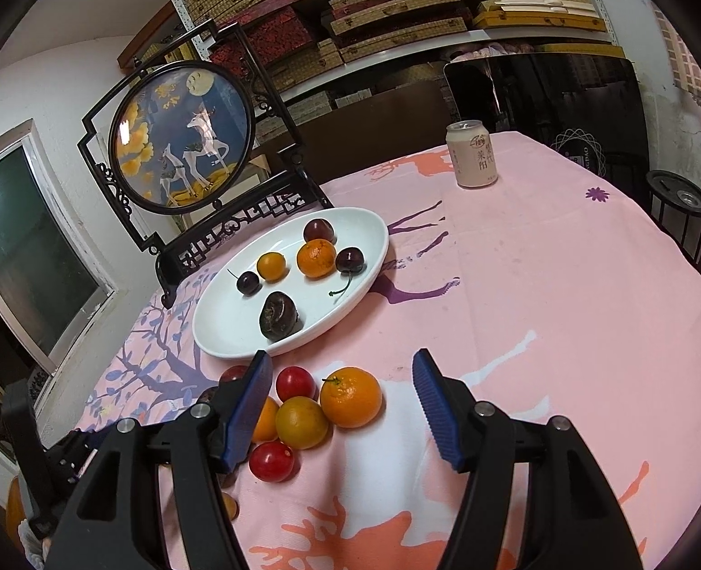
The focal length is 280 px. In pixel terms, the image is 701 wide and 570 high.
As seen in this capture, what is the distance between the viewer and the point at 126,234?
1.088m

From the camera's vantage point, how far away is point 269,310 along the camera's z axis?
256 millimetres

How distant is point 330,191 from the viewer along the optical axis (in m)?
0.581

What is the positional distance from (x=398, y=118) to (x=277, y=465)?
1165 millimetres

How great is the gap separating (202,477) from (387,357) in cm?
17.4

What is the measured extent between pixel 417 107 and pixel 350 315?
3.364 ft

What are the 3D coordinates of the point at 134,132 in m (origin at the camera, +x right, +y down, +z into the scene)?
(-0.412, -0.292, 0.352)

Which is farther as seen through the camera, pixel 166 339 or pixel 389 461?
pixel 166 339

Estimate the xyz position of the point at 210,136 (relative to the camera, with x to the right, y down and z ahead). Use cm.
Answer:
(-25.9, -27.7, 41.9)

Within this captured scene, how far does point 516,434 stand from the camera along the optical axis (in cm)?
6.7

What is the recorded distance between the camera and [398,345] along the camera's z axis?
0.700ft

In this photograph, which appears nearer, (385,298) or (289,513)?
(289,513)

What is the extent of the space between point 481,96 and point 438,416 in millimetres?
1117

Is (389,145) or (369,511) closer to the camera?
(369,511)

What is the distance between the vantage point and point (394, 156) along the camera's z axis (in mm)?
1072

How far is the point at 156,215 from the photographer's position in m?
1.265

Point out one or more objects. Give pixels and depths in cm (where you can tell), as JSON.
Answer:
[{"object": "white oval plate", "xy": [230, 332], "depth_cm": 30.5}, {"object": "black stool", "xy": [677, 200]}, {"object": "drink can", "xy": [472, 153], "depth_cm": 32.1}, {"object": "dark wrinkled fruit", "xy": [279, 322], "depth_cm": 24.3}, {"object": "black stand", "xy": [180, 137], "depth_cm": 39.8}, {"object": "yellow fruit", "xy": [301, 422], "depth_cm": 15.9}]

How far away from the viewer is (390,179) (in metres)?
0.498
